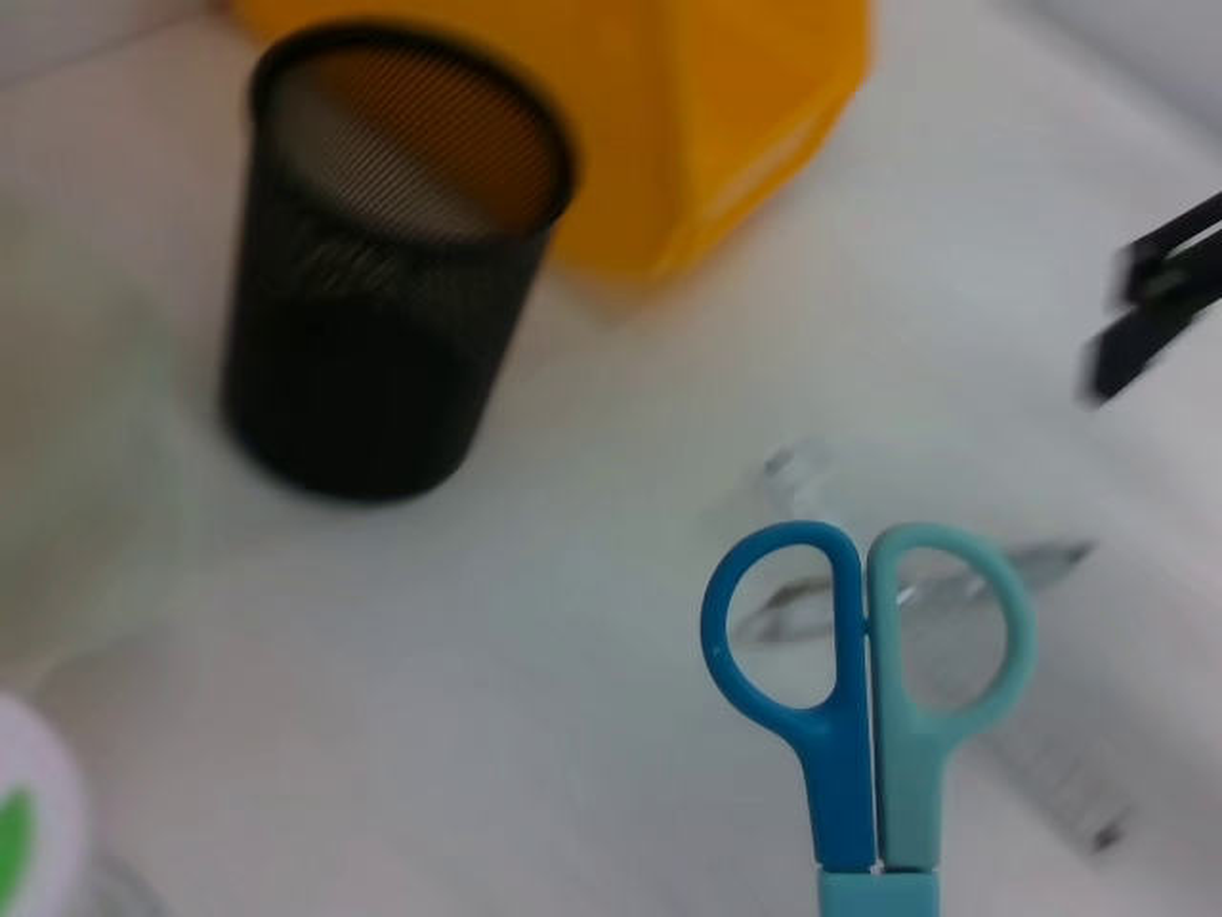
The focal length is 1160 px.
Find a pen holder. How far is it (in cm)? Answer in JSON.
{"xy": [392, 276], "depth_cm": 28.0}
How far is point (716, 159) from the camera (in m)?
0.433
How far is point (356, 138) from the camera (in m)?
0.326
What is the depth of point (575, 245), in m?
0.423
